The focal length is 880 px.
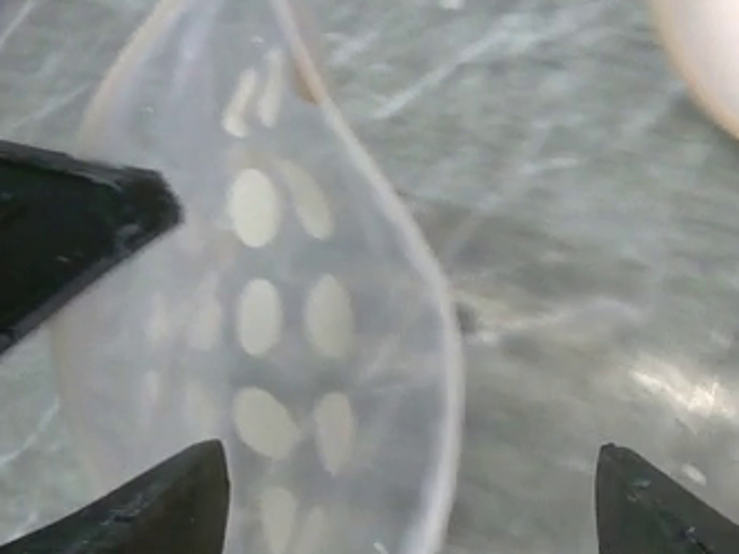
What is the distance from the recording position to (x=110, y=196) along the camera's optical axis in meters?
0.212

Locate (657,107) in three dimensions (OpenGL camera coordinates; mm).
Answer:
(126, 73, -380)

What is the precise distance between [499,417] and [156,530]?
0.908 ft

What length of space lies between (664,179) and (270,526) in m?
0.239

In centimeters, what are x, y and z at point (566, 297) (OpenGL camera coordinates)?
(8.6, -0.9, -37.6)

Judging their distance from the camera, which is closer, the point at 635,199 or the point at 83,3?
the point at 635,199

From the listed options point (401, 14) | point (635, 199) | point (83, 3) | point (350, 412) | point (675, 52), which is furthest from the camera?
point (83, 3)

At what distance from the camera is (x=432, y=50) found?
44.2cm

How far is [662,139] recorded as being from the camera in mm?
375

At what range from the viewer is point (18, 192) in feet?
0.657

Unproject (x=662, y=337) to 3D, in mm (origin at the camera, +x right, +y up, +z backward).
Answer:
(121, -25, -352)

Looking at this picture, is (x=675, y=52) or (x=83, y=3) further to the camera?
(x=83, y=3)

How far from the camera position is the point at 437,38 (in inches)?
17.43

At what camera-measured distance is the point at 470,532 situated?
366 mm

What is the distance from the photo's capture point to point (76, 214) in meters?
0.208

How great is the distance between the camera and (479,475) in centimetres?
37.2

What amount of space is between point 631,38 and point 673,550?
0.341 meters

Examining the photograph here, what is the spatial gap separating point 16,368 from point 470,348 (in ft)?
0.919

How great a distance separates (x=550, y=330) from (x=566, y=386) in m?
0.026

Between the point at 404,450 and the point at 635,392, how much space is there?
107 millimetres

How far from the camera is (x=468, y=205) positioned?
40.9 cm

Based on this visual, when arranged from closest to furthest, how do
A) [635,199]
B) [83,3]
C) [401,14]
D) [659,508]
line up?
[659,508] < [635,199] < [401,14] < [83,3]

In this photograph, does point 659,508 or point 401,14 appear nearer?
point 659,508
